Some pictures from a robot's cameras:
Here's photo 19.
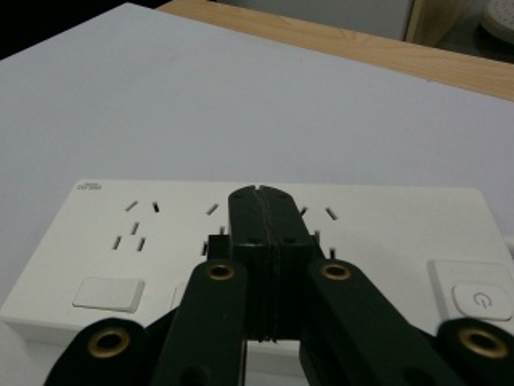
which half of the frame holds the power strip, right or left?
left
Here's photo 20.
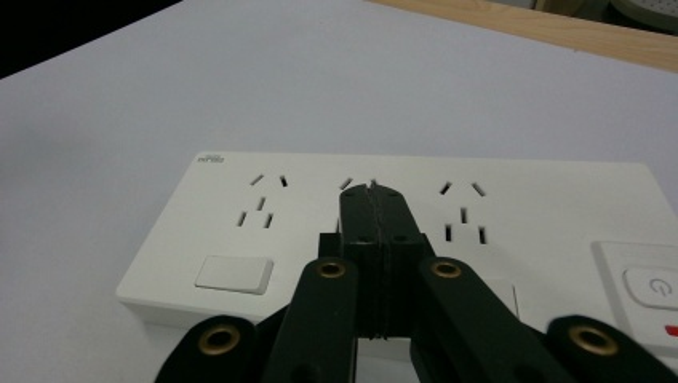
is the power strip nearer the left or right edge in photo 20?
right
